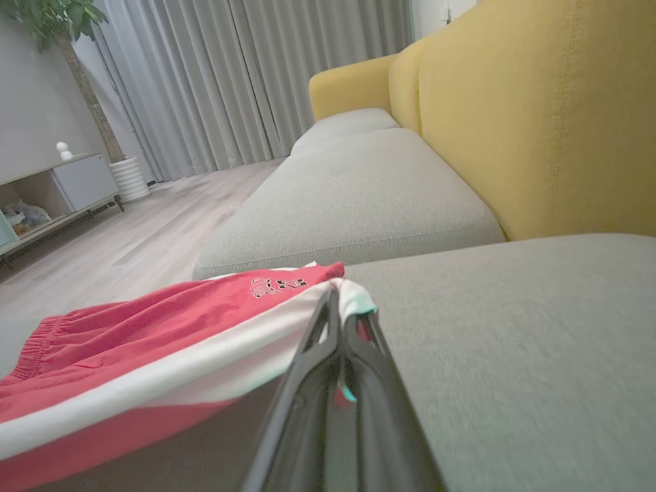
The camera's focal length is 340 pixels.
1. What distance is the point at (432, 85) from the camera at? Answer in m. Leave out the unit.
1.14
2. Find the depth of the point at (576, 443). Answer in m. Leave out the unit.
0.16
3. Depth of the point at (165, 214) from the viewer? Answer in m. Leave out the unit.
2.48
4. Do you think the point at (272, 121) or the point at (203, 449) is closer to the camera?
point at (203, 449)
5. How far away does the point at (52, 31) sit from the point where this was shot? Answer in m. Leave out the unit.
2.73
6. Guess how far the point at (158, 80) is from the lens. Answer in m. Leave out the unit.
3.49
